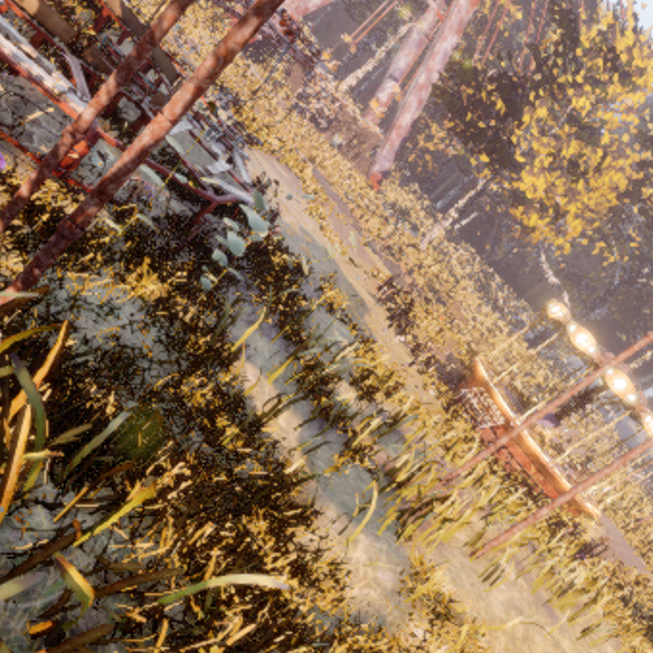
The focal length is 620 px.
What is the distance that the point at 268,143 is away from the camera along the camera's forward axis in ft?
84.6

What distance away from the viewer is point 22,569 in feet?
9.84

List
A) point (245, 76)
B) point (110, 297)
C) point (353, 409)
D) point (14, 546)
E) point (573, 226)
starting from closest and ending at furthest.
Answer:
point (14, 546) < point (110, 297) < point (353, 409) < point (245, 76) < point (573, 226)

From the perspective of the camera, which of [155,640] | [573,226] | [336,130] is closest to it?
[155,640]

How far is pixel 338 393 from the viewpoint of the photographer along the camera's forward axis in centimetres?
1364

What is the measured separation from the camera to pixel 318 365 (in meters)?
11.7

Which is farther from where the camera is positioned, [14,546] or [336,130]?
[336,130]

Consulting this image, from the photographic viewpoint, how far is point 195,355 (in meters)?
9.46

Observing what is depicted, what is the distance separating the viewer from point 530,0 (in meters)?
71.1

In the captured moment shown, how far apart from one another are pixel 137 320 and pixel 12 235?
1.88m

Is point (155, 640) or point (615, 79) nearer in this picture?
point (155, 640)

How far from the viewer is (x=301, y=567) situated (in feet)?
26.5

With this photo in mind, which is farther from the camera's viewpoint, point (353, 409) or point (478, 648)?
point (353, 409)

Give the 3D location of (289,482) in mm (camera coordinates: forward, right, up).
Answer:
(9275, -564, -2440)

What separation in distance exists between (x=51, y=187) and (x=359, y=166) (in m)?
45.2

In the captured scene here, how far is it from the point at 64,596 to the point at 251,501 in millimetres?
5128

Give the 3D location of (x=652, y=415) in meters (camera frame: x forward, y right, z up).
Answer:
(20.39, 10.91, -3.06)

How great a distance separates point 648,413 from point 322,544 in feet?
51.4

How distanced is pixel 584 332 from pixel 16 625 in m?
21.3

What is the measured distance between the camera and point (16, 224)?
27.1 ft

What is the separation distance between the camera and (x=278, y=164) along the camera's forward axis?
26949mm

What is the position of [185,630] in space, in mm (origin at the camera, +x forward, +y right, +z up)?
(3763, -902, -1962)

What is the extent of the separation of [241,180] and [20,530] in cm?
1340
